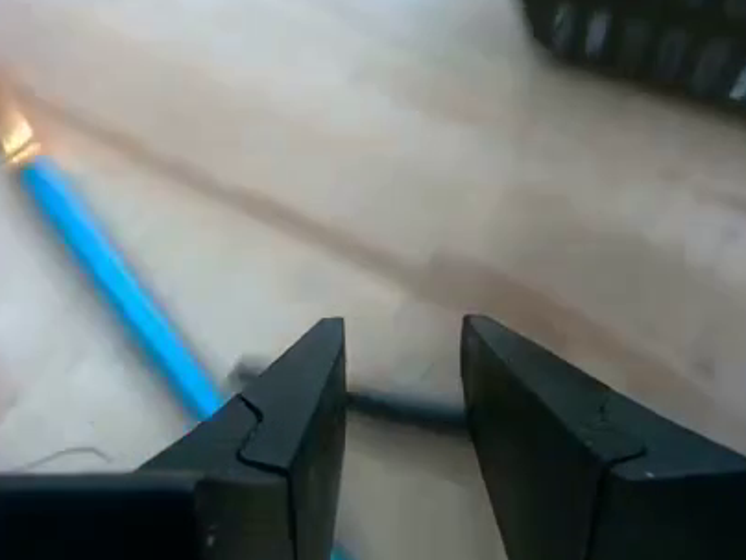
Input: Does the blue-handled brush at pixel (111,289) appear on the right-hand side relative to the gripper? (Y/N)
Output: N
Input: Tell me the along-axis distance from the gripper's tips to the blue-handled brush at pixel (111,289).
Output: 3.0 centimeters
